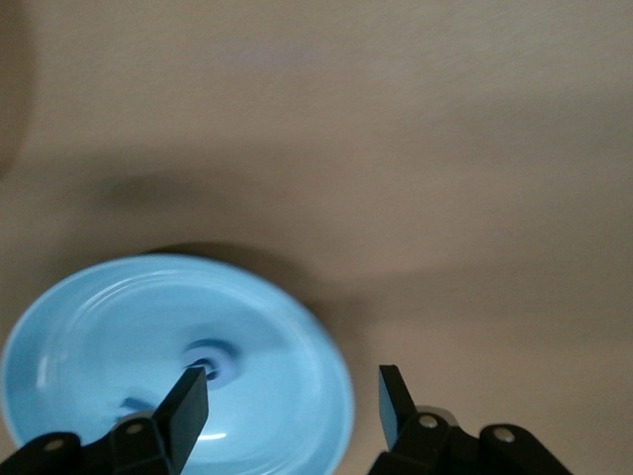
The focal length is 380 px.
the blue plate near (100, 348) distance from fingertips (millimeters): 132
